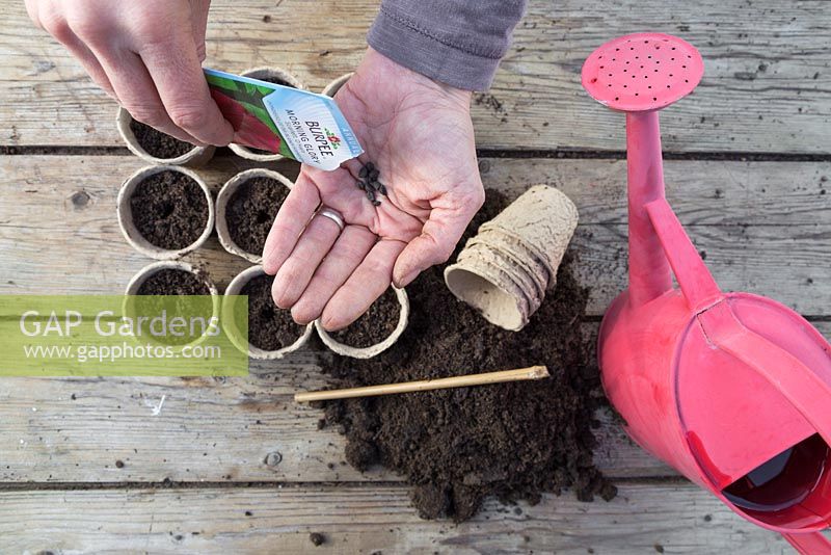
**Question:** How big is the pointed wooden stick along its longest side?
**Answer:** 6 inches

**Question:** For a two-finger grasp, how wide is the pile of compost?
**Answer:** 7 inches

**Question:** If I'm looking through this camera, how far away is the peat pot filled with soil located at [165, 211]?
**Answer:** 19 inches

**Question:** Need the farther of the seed packet and the pointed wooden stick from the camera.
**Answer:** the pointed wooden stick

